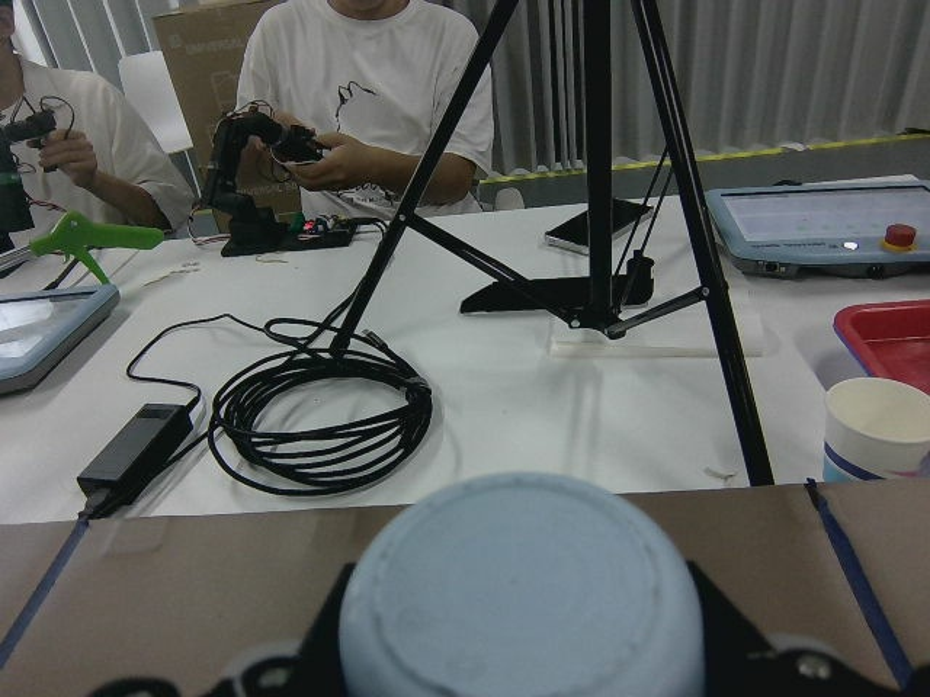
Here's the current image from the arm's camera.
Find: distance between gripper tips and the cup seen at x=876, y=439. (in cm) 38.0
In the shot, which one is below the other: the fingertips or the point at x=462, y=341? the fingertips
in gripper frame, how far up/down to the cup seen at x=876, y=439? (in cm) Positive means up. -3.3
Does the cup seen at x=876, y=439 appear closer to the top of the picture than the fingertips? yes
